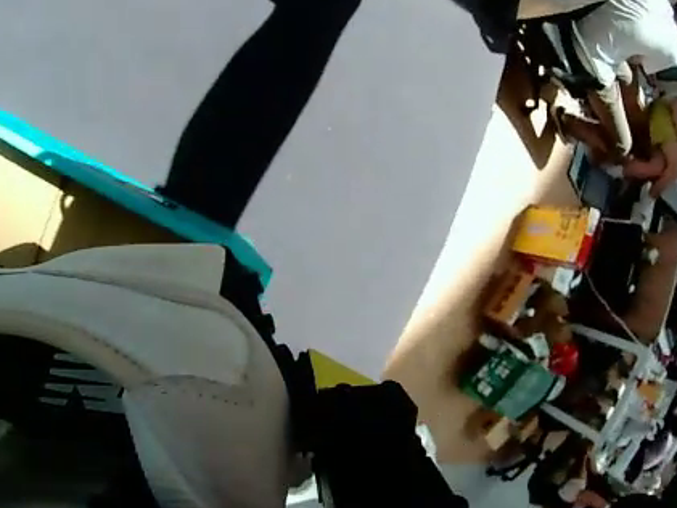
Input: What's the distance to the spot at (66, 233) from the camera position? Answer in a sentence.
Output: The depth is 10.8 inches.
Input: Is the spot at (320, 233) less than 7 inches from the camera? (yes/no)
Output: No
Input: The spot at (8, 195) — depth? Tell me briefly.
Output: Roughly 9.4 inches.
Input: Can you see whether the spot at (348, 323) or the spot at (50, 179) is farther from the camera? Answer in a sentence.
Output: It's the spot at (348, 323).
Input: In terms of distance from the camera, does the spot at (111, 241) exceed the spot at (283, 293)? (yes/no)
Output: No
